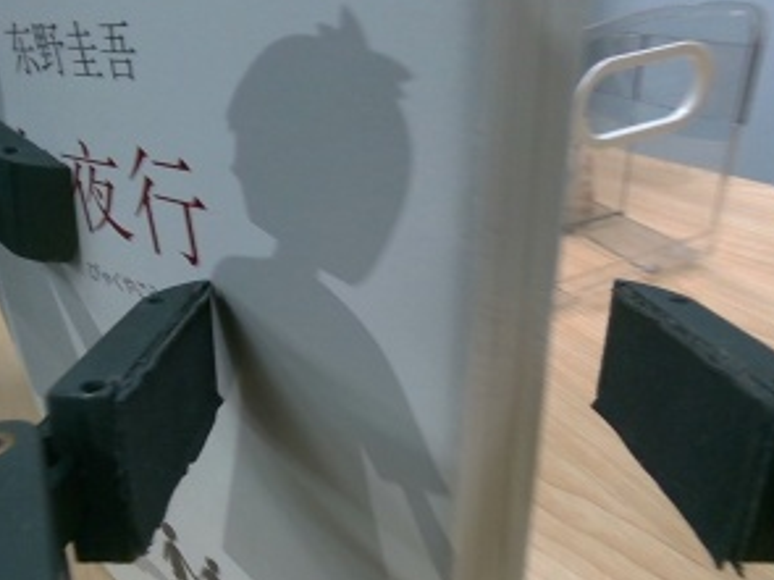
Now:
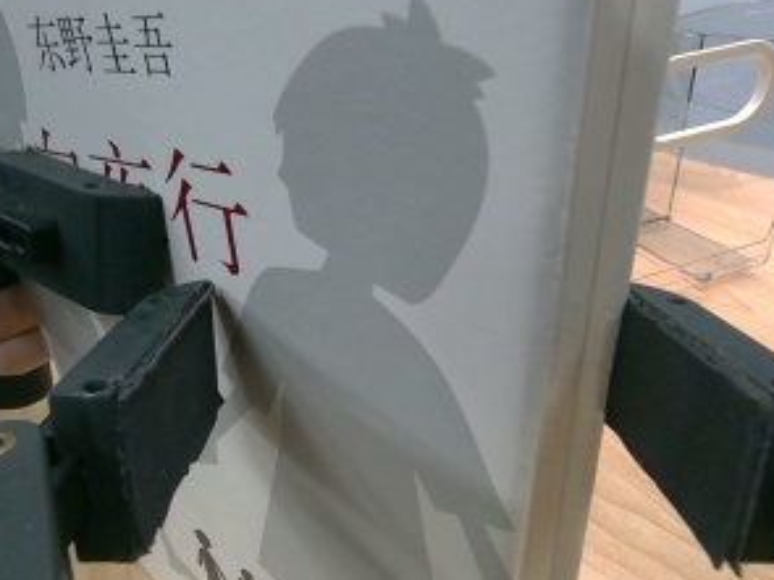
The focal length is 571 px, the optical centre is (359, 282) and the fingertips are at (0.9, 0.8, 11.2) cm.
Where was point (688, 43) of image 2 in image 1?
[633, 43]
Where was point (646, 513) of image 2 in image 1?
[589, 495]
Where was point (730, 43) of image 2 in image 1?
[668, 44]
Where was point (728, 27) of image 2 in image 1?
[668, 28]
